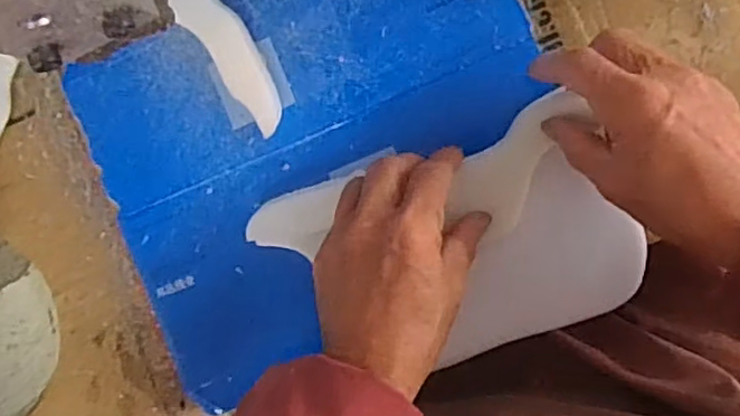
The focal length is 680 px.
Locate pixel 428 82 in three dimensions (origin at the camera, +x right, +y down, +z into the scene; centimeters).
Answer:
(3.7, -8.0, 43.1)

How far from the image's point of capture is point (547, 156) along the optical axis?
16.02 inches

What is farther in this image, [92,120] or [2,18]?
[92,120]

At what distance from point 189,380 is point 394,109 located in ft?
0.748

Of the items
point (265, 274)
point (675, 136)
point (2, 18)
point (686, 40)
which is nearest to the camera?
point (2, 18)

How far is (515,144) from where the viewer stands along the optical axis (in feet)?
1.332

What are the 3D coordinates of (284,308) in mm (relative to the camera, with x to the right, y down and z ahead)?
(-59, 69, 465)

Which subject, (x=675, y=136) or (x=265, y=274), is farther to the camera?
(x=265, y=274)

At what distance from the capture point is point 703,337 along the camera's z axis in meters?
0.461

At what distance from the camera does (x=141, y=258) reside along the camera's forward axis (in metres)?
0.458

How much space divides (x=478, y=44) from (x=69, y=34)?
293 millimetres

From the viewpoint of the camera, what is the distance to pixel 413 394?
336 millimetres

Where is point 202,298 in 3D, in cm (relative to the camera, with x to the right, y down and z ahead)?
(-11.2, 6.1, 45.7)

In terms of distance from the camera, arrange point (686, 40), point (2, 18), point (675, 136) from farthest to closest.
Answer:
point (686, 40) → point (675, 136) → point (2, 18)

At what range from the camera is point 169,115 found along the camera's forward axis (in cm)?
45.1

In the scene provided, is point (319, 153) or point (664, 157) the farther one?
point (319, 153)

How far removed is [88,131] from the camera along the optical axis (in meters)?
0.459

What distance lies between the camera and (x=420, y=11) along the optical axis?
42.6 cm

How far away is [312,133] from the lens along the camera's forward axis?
0.441 metres

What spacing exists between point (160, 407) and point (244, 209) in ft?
0.483

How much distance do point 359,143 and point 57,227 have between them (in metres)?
0.218

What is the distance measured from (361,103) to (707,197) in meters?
0.213

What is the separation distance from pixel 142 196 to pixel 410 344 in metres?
0.226
